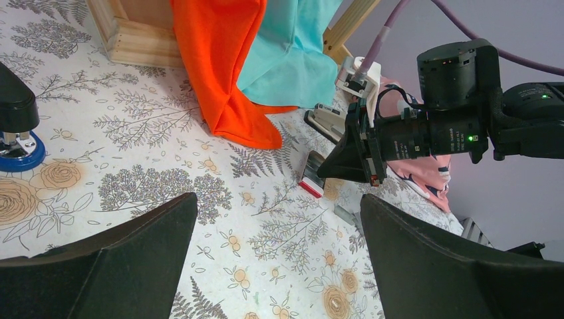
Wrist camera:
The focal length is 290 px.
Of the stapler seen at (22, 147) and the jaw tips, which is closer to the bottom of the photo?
the jaw tips
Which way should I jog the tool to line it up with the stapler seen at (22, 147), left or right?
left
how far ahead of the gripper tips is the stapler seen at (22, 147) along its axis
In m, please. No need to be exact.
0.07 m
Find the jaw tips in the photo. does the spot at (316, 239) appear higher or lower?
lower
